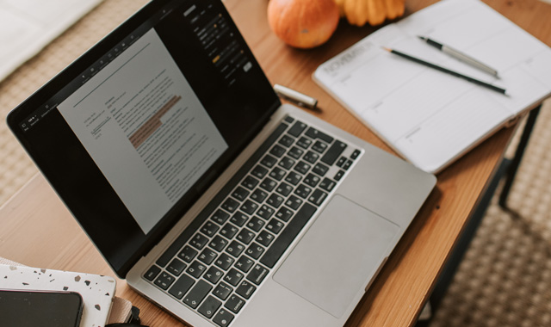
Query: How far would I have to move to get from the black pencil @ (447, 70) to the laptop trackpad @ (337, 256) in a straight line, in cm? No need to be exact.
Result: 32 centimetres
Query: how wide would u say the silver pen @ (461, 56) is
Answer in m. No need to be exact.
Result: 0.01 metres
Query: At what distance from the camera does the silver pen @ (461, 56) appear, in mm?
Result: 1027 millimetres
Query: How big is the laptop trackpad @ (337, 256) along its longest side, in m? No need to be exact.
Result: 0.13 metres
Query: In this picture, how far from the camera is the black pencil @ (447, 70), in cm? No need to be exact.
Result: 101 centimetres
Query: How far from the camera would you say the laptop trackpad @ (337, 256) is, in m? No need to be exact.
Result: 0.86 metres
